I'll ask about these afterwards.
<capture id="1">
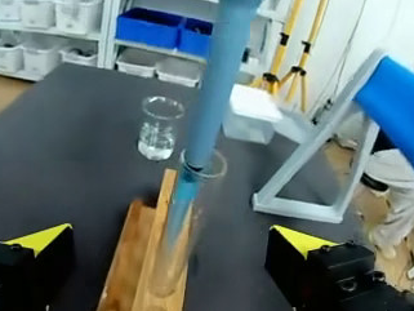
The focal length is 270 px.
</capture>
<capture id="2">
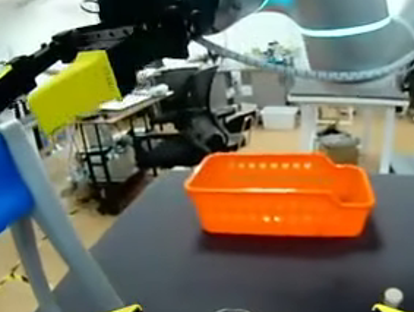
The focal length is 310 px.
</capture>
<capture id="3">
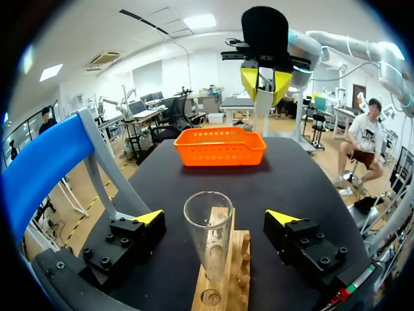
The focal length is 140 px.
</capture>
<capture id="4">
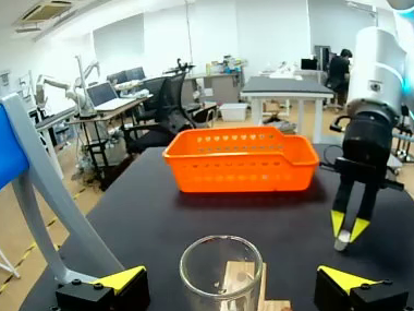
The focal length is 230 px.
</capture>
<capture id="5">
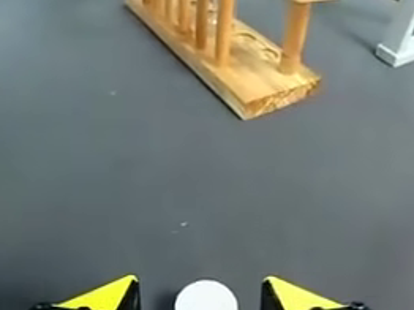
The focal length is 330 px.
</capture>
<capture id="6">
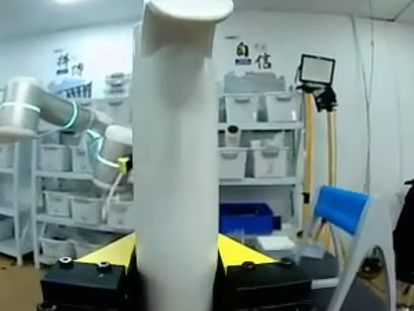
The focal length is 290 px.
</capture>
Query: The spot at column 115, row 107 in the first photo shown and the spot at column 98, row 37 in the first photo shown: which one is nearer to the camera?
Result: the spot at column 115, row 107 in the first photo shown
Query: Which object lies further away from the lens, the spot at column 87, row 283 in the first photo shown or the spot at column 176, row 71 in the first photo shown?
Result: the spot at column 176, row 71 in the first photo shown
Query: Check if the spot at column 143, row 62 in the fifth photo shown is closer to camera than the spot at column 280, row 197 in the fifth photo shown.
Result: nope
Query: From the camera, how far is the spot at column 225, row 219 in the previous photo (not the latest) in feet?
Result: approximately 0.5 feet
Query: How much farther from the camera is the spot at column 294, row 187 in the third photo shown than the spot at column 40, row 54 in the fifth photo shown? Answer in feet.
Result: 0.2 feet
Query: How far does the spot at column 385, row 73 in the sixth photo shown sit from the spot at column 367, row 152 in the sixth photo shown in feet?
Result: approximately 2.9 feet
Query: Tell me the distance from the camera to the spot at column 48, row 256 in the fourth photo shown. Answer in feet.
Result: approximately 0.8 feet
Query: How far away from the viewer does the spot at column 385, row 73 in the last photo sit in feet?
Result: approximately 8.7 feet
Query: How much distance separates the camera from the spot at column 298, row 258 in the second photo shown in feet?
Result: approximately 1.4 feet
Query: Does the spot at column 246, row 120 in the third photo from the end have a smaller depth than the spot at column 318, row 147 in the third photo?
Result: nope
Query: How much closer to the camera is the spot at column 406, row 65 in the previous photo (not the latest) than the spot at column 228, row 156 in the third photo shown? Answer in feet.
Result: 0.5 feet
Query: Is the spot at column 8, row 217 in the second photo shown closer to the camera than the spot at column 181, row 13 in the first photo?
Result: yep
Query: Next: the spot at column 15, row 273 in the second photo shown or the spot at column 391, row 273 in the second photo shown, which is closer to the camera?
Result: the spot at column 391, row 273 in the second photo shown
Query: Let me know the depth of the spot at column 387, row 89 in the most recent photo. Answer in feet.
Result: approximately 8.7 feet
